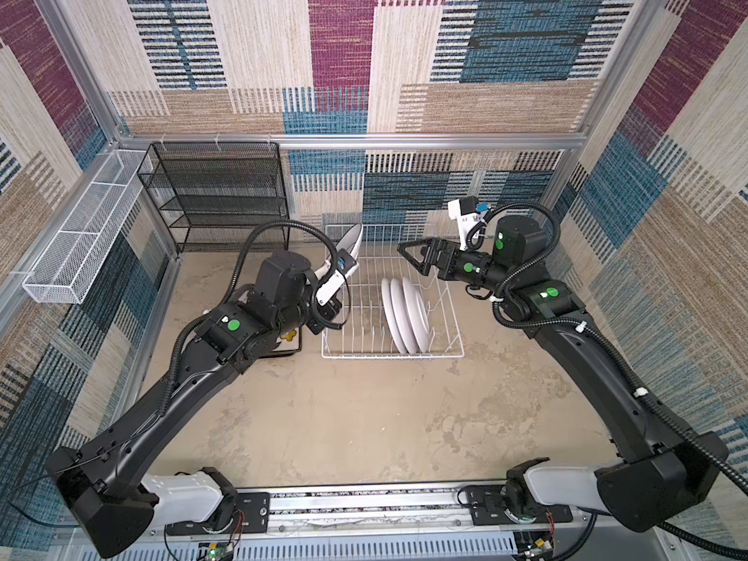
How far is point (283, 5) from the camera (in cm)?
73.5
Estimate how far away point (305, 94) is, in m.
0.883
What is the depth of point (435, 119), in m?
0.942
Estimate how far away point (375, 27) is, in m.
0.770
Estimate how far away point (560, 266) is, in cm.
110.8
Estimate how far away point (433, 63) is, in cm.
82.9
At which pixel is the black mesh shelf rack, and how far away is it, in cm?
(213, 196), 111.7 cm
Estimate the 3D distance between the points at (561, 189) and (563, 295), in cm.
71.2
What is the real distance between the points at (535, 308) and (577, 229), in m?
0.658
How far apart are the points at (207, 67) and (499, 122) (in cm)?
72.1
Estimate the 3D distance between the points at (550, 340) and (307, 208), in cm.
81.9
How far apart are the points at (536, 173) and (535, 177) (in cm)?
1.2
